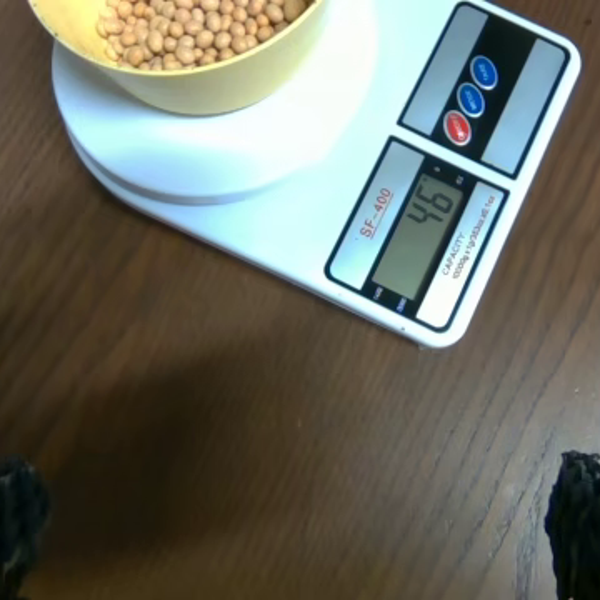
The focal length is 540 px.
(1) If you stood in front of the camera looking at it, would the display be on your left?
Solution: Yes.
(2) To crop the display out of the photo while keeping the blue button at (485,74), which edge should you trim from: bottom or top?
Solution: Bottom.
